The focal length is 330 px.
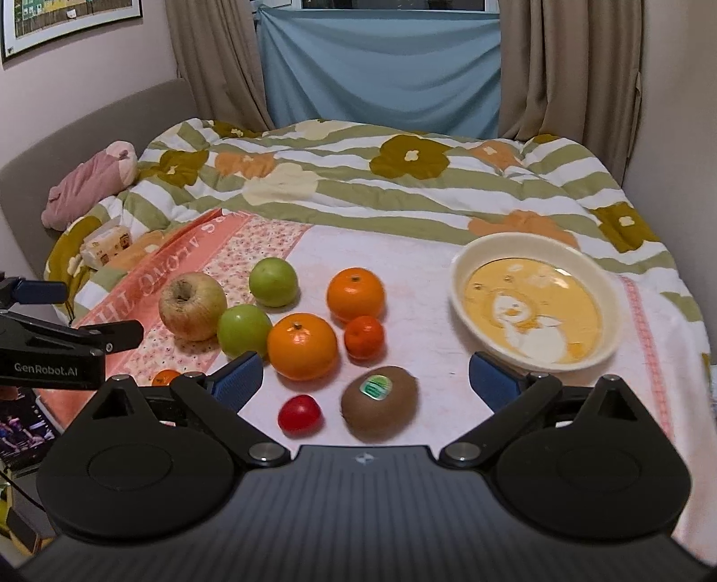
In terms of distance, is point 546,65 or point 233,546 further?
point 546,65

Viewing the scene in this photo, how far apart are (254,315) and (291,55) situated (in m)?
1.565

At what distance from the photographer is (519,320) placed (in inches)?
12.37

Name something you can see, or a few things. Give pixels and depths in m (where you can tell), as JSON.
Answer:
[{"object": "apple", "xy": [193, 305], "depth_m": 0.289}, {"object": "bowl", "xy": [462, 287]}]

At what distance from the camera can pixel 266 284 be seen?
33.4 centimetres

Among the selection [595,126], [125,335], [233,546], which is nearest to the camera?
[233,546]

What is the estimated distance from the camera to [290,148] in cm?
121.4

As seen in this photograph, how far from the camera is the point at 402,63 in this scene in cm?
128.8

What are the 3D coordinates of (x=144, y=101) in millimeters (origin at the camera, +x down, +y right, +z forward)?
(-776, -960, 1086)

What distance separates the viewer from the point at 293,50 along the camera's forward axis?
4.362ft

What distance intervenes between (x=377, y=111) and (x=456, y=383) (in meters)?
1.480

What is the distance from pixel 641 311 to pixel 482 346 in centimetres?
23.2

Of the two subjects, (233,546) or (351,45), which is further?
(351,45)

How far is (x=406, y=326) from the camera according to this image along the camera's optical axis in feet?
1.075

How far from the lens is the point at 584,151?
918 mm

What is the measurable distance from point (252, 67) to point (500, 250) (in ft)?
4.967

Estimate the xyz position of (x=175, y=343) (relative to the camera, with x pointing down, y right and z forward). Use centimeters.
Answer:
(7.2, -20.5, 32.1)

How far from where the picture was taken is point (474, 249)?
0.367 m
